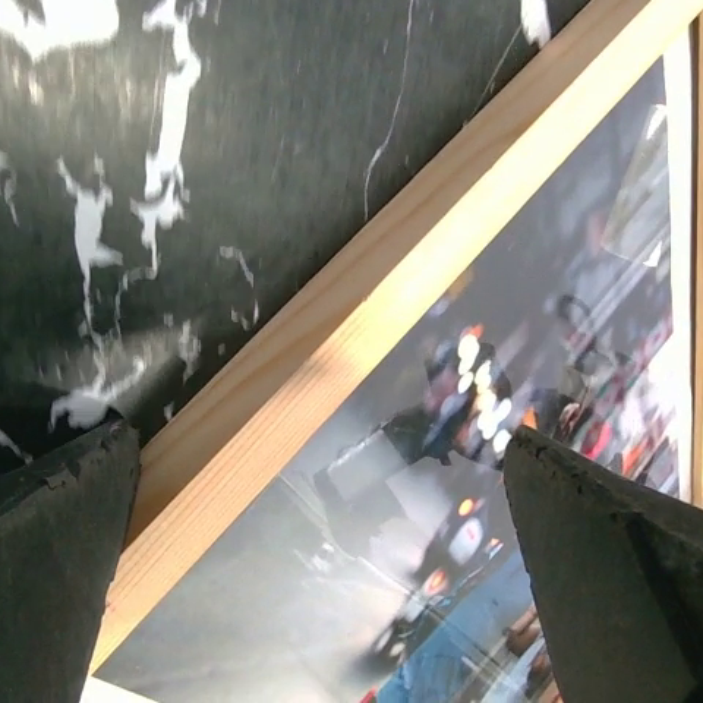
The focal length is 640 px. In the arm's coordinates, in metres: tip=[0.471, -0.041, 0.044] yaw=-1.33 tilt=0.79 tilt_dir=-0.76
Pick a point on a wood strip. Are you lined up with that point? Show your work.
Wood strip: at (224, 445)
Spot straight below the gripper: (296, 418)
Offset right in the image ≈ -0.020 m
Offset up in the image ≈ 0.000 m
Image right, in the arm's axes = (cos(yaw), sin(yaw)) = (cos(-1.33), sin(-1.33)) = (0.238, -0.971)
Image up, in the arm's axes = (-sin(yaw), cos(yaw)) = (0.971, 0.238)
Move = offset right × image right + offset up × image up = -0.020 × (0.238, -0.971) + 0.000 × (0.971, 0.238) = (-0.005, 0.019) m
Target = tip + move = (0.471, -0.041) + (-0.005, 0.019) = (0.466, -0.022) m
Distance to move = √((-0.005)² + 0.019²) = 0.01965 m
Lined up (within 0.02 m)? 0.01965 < 0.02, so yes
